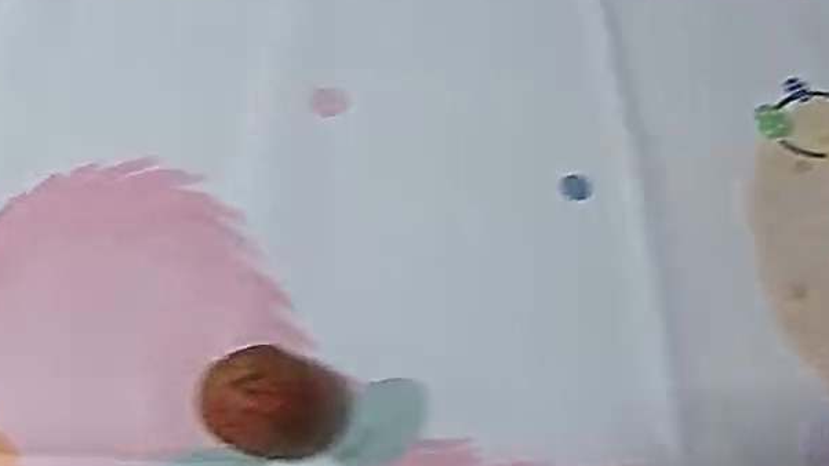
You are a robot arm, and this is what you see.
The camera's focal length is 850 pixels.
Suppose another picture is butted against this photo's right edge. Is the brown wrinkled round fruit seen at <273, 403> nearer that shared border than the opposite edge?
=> no
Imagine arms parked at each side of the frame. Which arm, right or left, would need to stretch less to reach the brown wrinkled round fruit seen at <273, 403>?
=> left
